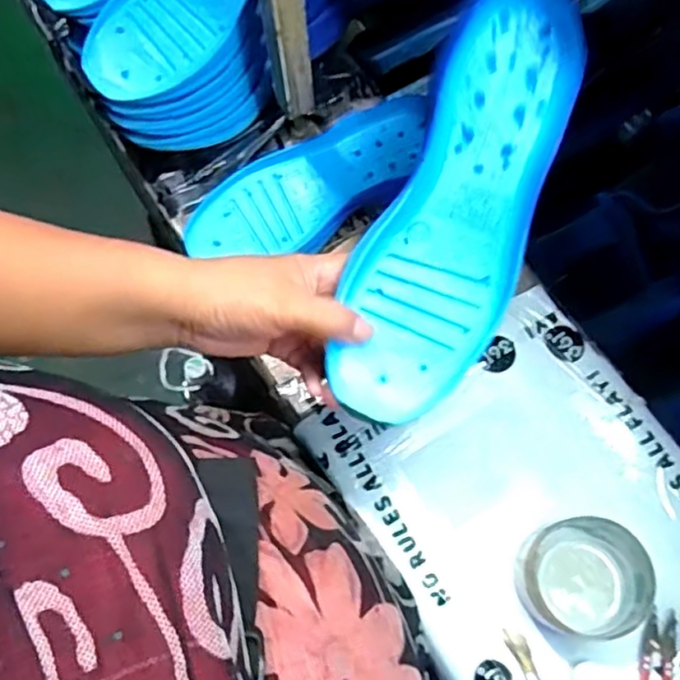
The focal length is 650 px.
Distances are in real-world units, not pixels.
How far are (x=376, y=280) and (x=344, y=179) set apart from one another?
230 mm

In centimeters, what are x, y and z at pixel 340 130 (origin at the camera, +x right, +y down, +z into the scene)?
(0.1, -18.4, 59.3)

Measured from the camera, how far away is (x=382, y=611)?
351 mm

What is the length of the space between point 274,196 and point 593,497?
37.1 centimetres

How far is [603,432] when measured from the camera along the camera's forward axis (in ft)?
1.698

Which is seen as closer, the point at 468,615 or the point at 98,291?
the point at 98,291

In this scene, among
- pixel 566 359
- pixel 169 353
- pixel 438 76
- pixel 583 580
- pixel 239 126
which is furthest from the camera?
pixel 169 353

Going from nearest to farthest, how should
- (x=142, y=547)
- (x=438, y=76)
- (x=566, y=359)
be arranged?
(x=142, y=547)
(x=438, y=76)
(x=566, y=359)

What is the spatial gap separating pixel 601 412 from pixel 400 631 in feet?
0.873

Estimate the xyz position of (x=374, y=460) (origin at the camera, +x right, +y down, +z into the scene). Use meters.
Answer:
(0.028, 0.097, 0.516)

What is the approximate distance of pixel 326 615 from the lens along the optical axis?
0.316m

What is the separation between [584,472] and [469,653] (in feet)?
0.543

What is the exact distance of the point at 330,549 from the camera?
0.348 metres

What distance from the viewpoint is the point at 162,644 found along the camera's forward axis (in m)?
0.207

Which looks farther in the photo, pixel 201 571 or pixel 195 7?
pixel 195 7

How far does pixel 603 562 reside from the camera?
448 millimetres

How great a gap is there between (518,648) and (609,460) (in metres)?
0.246

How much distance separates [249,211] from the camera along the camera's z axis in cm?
59.7

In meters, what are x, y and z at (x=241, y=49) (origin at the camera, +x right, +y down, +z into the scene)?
(-0.083, -0.245, 0.575)

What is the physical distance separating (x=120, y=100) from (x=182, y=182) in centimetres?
8.3

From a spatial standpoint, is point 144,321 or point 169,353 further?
point 169,353

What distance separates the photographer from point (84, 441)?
22.4cm

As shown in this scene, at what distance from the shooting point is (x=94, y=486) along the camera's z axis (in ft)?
0.706
